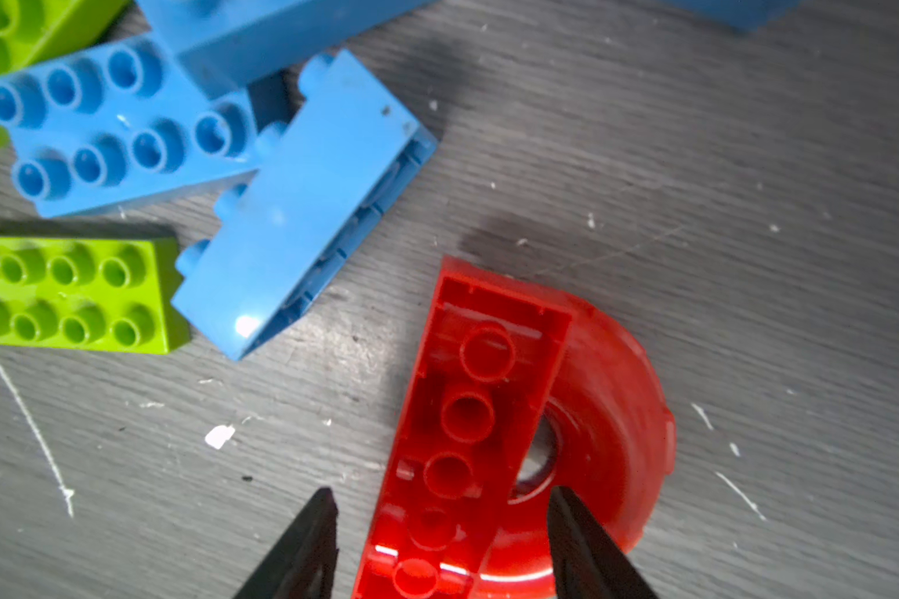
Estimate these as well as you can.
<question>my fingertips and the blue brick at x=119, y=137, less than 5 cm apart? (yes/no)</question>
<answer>no</answer>
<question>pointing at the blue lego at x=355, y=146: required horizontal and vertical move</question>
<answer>1.6 cm to the left; 7.6 cm up</answer>
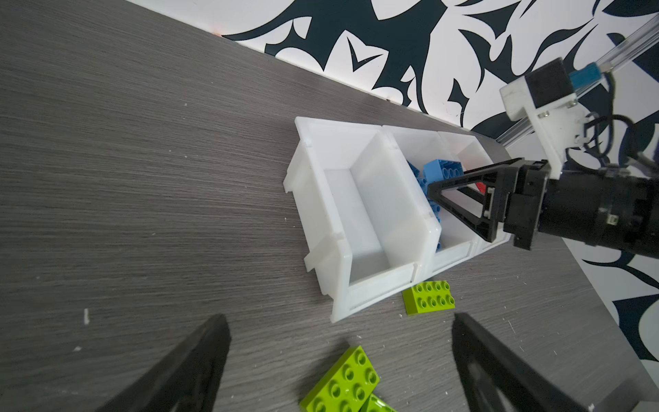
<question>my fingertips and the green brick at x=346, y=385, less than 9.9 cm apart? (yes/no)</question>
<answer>no</answer>
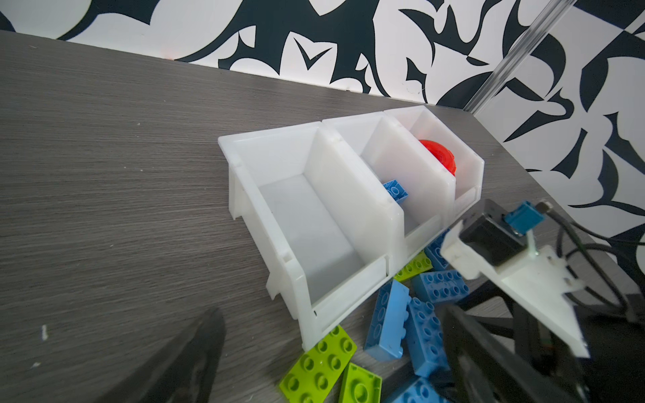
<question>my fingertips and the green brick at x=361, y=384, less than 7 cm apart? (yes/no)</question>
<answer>no</answer>
